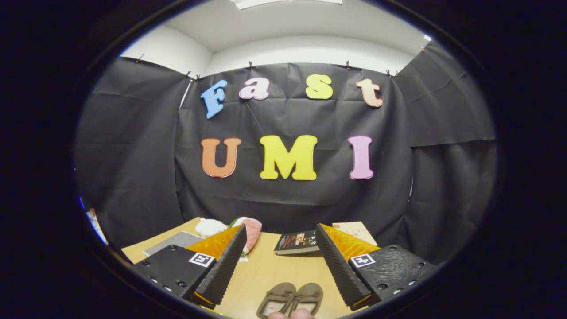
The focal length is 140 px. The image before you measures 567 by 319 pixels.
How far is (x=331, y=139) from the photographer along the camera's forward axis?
33.13 inches

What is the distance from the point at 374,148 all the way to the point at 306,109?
0.528m

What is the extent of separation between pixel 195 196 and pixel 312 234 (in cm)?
93.0

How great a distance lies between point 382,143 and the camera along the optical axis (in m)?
0.794

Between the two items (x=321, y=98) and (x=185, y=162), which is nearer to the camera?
(x=321, y=98)

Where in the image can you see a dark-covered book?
(296,242)

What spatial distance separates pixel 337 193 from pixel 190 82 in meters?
1.815

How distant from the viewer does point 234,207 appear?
0.893m

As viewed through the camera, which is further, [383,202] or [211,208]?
[211,208]

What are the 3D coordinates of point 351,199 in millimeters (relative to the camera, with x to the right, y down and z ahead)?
(402, 270, 810)

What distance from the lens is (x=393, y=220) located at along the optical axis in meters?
0.730

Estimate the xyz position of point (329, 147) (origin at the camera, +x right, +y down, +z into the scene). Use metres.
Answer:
(0.254, -0.101, 0.842)

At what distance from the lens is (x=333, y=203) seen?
2.672 ft

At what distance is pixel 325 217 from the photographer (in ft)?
2.686

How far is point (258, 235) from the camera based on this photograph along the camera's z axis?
64.6cm

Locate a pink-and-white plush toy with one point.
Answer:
[252, 232]

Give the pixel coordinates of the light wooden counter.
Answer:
[266, 270]

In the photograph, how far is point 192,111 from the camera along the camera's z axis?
1003 millimetres

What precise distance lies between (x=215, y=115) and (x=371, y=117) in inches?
45.84

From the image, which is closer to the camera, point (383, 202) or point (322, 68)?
point (383, 202)
